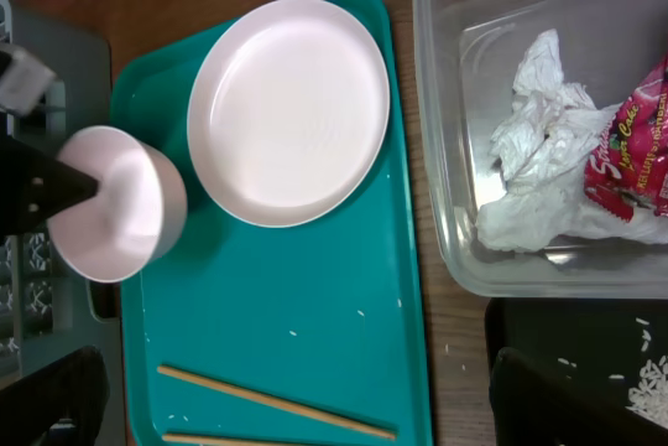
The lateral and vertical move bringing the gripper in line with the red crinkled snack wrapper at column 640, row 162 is 17 cm to the right and 1 cm up.
